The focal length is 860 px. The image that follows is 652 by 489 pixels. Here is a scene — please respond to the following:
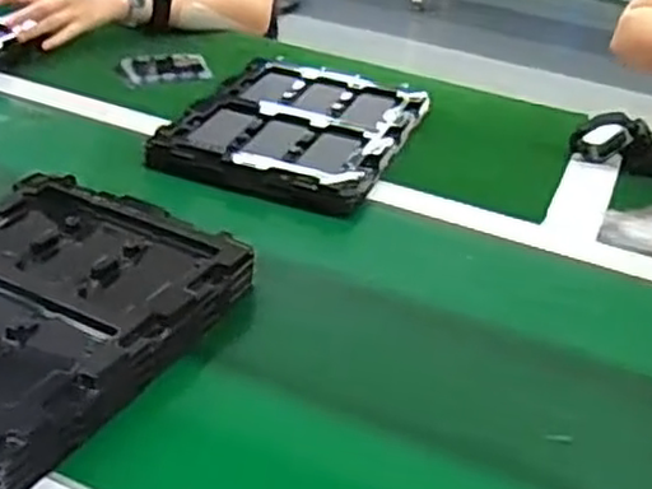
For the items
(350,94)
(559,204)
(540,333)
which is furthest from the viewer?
(350,94)

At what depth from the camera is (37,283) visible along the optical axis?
0.618 m

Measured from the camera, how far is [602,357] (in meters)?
0.632

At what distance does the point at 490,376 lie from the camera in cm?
64.1

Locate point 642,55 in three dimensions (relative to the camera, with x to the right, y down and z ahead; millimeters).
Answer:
(382, -228, 1033)

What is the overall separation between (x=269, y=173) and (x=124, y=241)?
180mm

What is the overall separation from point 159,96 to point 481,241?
1.373 feet

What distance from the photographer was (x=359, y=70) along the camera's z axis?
103.0 centimetres

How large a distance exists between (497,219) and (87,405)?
0.423 meters

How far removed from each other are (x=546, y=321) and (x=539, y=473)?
0.127 m

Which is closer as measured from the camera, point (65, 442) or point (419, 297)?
point (65, 442)

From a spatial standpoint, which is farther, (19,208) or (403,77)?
(403,77)

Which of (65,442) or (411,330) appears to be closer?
(65,442)

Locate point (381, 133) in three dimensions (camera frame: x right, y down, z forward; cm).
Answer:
(5.7, -11.4, 88.0)

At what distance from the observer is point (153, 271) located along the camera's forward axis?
0.639m

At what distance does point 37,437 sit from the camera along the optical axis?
50.1 centimetres

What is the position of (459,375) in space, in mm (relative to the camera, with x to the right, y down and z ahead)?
(100, 98, 646)

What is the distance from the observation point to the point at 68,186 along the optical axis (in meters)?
0.722

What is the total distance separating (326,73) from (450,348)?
0.447 metres

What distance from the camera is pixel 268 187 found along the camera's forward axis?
78.5 centimetres

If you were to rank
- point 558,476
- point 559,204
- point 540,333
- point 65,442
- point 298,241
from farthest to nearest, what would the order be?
1. point 559,204
2. point 298,241
3. point 540,333
4. point 558,476
5. point 65,442

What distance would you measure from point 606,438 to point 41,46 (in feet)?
2.506

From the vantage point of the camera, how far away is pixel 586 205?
83.5cm
